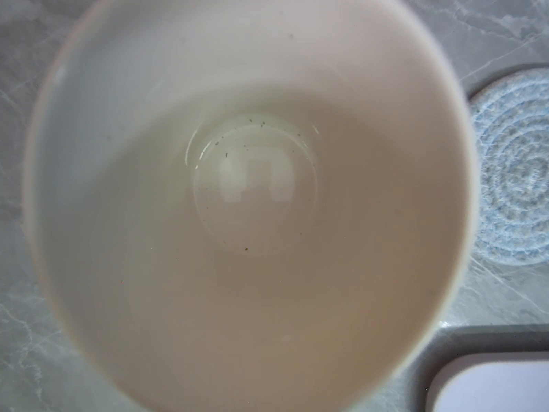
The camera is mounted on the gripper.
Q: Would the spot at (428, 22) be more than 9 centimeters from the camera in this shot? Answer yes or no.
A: Yes.
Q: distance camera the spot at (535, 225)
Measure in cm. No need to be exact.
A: Around 15 centimeters.
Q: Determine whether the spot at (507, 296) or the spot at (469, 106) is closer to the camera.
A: The spot at (469, 106).
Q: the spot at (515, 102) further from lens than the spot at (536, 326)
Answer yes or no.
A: No.
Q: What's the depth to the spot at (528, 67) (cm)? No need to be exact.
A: Around 14 centimeters.
